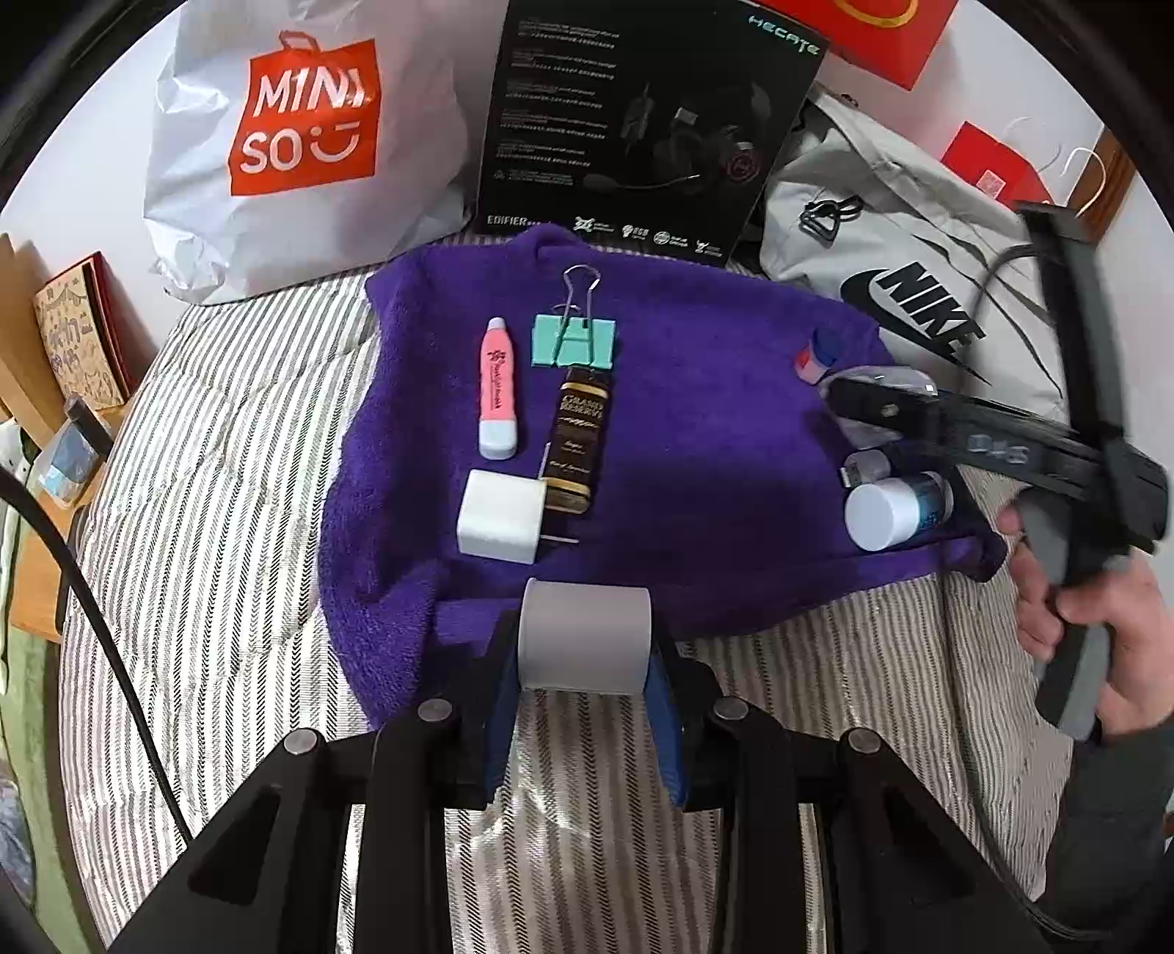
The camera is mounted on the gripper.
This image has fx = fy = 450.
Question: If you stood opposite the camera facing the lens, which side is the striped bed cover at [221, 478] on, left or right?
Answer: right

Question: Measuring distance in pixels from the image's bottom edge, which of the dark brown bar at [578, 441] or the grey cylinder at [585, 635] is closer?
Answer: the grey cylinder

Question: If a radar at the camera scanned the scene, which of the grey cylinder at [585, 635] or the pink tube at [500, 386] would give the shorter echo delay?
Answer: the grey cylinder

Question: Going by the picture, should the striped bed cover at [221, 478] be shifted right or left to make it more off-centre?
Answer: left

